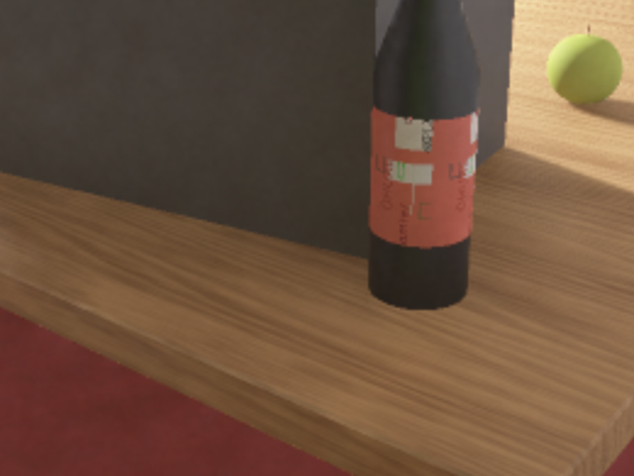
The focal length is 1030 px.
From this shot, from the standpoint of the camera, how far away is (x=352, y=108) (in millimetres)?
622

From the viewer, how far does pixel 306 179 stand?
658mm

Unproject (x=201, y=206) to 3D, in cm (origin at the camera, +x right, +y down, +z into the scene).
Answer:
(-7.9, -2.2, 70.9)

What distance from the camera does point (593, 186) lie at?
2.554ft

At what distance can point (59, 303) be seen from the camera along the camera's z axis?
0.616 metres

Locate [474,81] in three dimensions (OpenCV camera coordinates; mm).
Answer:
(86, -85, 554)

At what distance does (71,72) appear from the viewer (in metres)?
0.724

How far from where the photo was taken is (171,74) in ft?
2.234

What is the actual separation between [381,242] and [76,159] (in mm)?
271

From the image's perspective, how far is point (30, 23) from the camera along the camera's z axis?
72.6 centimetres

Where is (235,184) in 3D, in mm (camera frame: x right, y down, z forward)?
(-55, -36, 688)

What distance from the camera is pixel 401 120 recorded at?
0.555 metres

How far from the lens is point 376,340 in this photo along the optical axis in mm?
567
